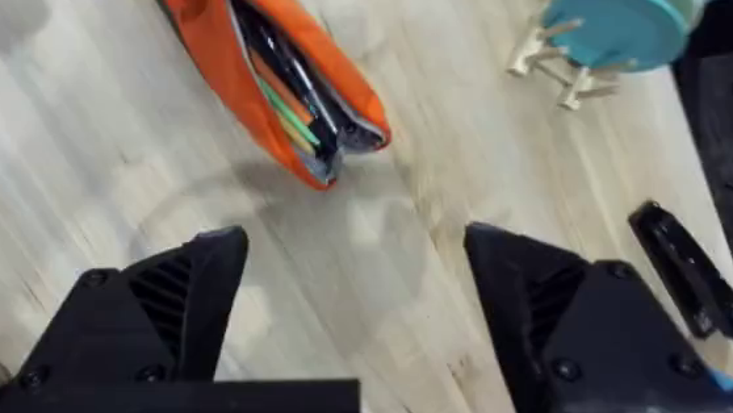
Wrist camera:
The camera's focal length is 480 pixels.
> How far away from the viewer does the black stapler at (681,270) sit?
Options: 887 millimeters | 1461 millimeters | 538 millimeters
538 millimeters
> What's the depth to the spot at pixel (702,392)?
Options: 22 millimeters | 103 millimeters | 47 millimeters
103 millimeters
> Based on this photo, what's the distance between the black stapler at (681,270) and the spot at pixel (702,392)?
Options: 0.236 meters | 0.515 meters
0.515 meters
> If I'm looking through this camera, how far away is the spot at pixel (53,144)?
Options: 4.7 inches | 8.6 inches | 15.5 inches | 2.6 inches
15.5 inches
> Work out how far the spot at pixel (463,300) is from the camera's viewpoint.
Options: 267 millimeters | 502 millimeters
502 millimeters
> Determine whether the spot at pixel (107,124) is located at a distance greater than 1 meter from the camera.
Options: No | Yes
No
